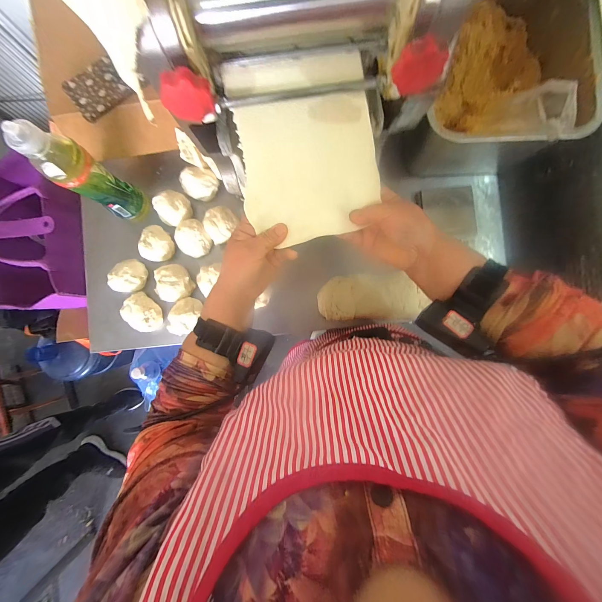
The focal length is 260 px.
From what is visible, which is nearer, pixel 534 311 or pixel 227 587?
pixel 227 587

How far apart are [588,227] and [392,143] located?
0.38 meters

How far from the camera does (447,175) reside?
529mm

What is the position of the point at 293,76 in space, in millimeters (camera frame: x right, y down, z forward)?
(-8, -252, 295)

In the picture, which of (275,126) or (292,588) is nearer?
(292,588)

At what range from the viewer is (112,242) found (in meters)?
0.56

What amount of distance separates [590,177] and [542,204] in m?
0.10

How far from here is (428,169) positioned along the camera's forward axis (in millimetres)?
515

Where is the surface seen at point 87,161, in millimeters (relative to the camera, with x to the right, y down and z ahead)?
(-325, -213, 401)

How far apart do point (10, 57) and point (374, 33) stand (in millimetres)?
1024

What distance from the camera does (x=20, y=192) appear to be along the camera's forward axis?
1.764 ft

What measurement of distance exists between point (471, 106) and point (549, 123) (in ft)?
0.51

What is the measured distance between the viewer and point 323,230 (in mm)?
328

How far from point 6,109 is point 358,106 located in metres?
1.17

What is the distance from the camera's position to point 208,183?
51.2cm

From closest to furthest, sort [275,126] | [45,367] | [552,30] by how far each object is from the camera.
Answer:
[275,126] < [552,30] < [45,367]

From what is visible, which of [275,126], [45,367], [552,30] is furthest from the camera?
[45,367]

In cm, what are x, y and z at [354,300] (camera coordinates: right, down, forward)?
(9.9, 0.0, 48.3)

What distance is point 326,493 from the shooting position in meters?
0.17

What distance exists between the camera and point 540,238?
561mm

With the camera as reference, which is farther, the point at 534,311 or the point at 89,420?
the point at 89,420

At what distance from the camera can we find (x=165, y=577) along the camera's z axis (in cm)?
15.3

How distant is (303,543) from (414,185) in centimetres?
58.9
